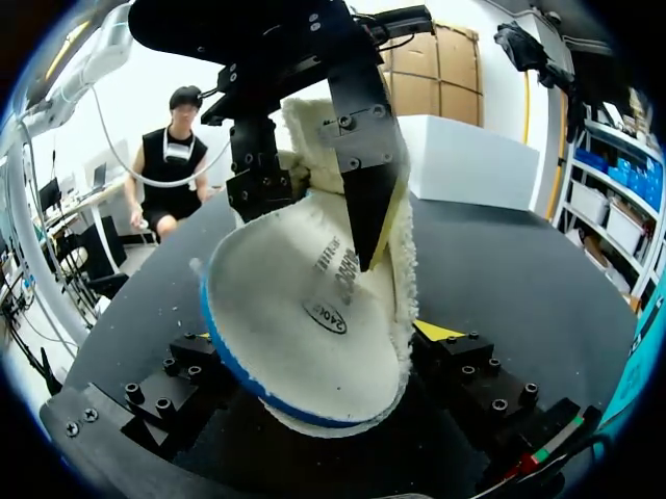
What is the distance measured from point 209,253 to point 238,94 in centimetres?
16.5

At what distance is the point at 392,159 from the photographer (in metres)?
0.07

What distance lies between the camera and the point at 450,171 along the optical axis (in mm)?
316

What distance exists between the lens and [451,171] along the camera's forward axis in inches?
12.43

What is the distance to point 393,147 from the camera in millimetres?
69

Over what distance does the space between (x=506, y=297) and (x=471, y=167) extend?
26.4cm

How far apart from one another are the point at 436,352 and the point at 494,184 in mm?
395

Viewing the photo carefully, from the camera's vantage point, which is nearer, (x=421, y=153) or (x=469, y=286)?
(x=469, y=286)

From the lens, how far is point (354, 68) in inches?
2.63

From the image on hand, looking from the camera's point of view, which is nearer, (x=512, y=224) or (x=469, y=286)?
(x=469, y=286)

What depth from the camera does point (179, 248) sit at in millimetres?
208

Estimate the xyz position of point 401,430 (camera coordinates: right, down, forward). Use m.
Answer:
(0.031, 0.084, 0.071)

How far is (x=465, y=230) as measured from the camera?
0.813 feet

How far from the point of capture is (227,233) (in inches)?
9.29

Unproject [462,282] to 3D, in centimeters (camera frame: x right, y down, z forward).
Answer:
(10.9, 3.0, 16.2)

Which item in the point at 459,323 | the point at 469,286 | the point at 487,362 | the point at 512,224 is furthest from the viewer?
the point at 512,224

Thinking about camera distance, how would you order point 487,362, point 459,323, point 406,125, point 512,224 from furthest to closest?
point 406,125 → point 512,224 → point 459,323 → point 487,362

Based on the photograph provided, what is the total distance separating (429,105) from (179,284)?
5.118 feet

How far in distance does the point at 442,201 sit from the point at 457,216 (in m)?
0.07

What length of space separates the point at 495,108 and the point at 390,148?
189.9 centimetres

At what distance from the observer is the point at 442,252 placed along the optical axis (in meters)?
0.20

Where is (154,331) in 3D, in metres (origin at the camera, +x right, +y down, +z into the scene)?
(-0.128, 0.060, 0.110)

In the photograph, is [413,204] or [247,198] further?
[413,204]
